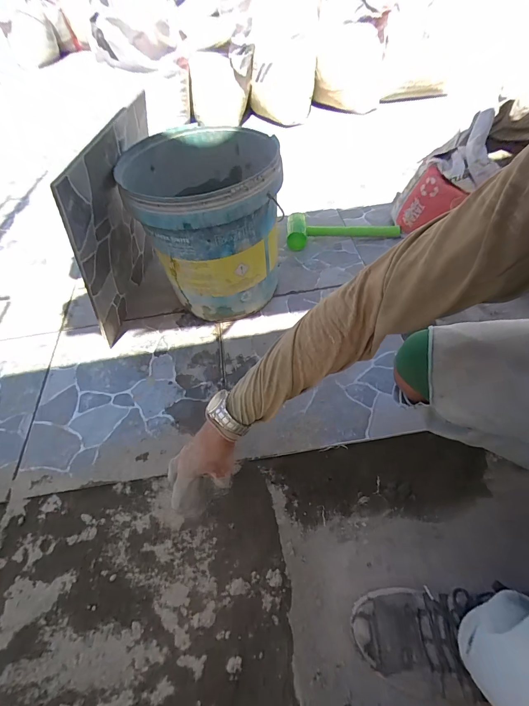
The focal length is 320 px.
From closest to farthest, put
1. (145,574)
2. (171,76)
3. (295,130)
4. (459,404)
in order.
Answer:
(459,404)
(145,574)
(171,76)
(295,130)

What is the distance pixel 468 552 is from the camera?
0.508m

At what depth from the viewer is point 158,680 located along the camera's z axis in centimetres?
42.5

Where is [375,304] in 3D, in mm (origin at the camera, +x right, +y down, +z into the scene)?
(119, -52, 341)

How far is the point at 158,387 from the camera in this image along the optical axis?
2.262ft

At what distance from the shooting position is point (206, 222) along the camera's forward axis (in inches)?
21.45

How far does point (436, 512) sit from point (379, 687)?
24.8 cm

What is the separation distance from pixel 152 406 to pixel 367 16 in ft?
5.011

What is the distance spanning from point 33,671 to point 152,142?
903 mm

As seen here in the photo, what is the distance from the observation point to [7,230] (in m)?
1.080

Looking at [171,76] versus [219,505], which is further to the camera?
[171,76]

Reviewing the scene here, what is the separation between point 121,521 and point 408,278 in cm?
57.7

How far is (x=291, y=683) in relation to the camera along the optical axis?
0.418m

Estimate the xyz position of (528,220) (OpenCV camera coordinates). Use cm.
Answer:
(17.7, -8.9, 21.4)

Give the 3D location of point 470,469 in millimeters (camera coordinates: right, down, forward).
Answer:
(357, 201, 554)

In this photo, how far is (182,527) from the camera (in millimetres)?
533

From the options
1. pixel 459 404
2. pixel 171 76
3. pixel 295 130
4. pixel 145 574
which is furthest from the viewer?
pixel 295 130

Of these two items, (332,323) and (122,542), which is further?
(122,542)

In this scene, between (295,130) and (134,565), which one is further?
(295,130)

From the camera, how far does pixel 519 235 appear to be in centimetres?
22.2

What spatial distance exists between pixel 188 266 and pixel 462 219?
48.8 centimetres

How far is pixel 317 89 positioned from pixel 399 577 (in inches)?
65.08

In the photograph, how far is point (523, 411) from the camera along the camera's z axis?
417mm
